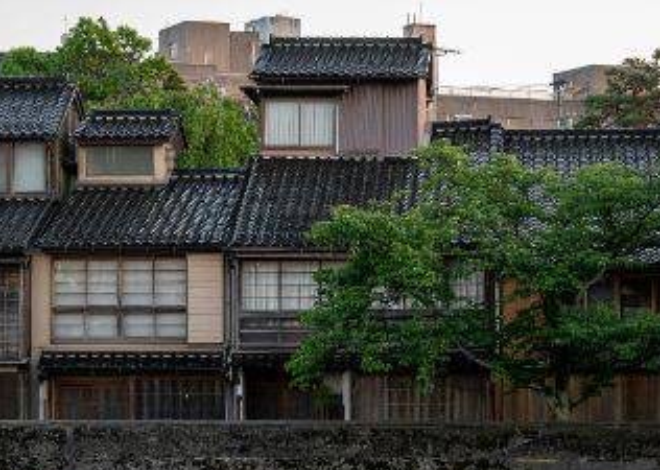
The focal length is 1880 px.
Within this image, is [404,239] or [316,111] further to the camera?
[316,111]

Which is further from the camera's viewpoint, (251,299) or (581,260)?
(251,299)

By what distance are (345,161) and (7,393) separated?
9.73 metres

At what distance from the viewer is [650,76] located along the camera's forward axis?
68.4 metres

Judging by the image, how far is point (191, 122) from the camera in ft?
183

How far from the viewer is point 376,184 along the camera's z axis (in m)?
43.5

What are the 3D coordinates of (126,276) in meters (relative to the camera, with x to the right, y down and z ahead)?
(-4.53, 0.92, 41.70)

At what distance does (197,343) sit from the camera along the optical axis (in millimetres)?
41239

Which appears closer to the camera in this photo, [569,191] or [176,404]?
[569,191]

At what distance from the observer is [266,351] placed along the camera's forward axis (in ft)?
133

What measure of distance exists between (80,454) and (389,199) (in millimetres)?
12952

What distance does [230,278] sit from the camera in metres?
41.1

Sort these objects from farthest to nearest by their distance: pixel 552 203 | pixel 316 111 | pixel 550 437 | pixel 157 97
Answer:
pixel 157 97 > pixel 316 111 > pixel 552 203 > pixel 550 437

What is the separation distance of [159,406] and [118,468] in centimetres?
975

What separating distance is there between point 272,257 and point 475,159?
546 centimetres

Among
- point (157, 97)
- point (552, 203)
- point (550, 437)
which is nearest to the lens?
point (550, 437)

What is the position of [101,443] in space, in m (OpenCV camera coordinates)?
(-3.84, 3.51, 31.40)

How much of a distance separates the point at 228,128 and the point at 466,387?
759 inches

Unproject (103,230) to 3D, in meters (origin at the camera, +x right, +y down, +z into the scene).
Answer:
(-5.05, -0.10, 41.80)

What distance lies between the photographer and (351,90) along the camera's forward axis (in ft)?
149

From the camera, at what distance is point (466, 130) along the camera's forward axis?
148ft

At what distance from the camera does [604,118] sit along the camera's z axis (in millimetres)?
68727

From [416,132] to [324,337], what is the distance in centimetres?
1231
